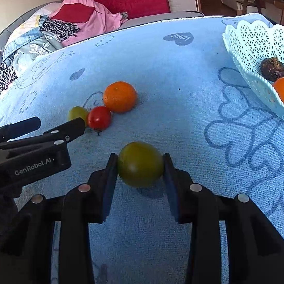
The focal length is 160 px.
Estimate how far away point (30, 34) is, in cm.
88.3
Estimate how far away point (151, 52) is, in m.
0.270
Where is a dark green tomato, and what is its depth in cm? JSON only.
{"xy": [140, 164], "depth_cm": 10.0}
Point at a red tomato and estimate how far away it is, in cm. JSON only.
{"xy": [100, 118], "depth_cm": 16.9}
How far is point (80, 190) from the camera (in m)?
0.073
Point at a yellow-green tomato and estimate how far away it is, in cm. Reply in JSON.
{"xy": [77, 112], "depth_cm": 18.0}
